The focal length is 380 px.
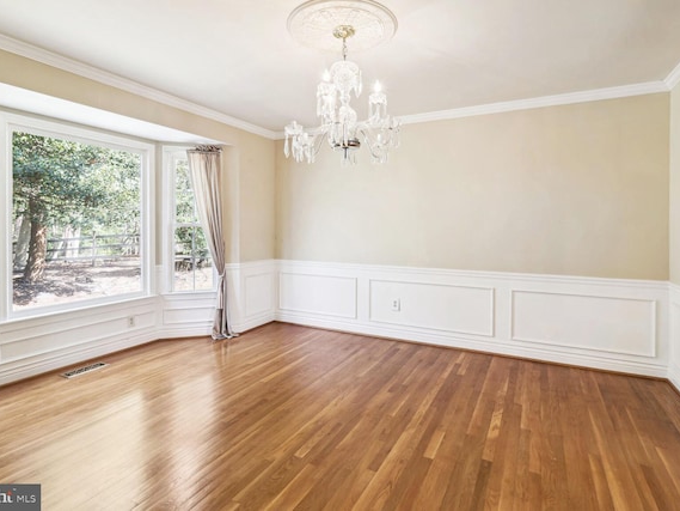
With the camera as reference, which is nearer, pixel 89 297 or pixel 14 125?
pixel 14 125

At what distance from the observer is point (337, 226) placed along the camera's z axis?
524 cm

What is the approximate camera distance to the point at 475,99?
403 centimetres

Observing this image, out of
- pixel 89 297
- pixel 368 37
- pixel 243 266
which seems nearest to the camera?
pixel 368 37

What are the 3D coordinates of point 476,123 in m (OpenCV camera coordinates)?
(1.56, -1.51, 4.30)

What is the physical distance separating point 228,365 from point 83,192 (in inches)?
95.0

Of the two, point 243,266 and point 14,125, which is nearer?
point 14,125

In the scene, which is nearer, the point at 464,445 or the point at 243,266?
the point at 464,445

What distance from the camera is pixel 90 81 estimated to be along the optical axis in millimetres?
3343

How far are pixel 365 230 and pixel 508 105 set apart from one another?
7.21 feet

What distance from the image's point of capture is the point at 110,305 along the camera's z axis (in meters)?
4.20

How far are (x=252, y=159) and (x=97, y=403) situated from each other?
3446mm

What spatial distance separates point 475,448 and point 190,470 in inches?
69.3

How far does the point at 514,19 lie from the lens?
8.12 feet

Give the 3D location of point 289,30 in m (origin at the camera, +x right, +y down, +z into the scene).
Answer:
(-0.34, -1.51, 2.53)

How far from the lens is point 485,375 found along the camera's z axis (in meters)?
3.69

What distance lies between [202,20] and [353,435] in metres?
3.00

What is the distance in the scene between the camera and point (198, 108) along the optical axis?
14.2ft

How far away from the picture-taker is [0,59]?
2.80 metres

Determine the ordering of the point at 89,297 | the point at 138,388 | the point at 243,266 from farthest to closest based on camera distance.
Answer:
the point at 243,266 > the point at 89,297 > the point at 138,388

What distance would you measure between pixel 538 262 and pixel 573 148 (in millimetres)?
1216

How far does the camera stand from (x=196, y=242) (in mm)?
4926

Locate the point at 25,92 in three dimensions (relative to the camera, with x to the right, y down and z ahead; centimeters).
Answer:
(-250, -129, 300)
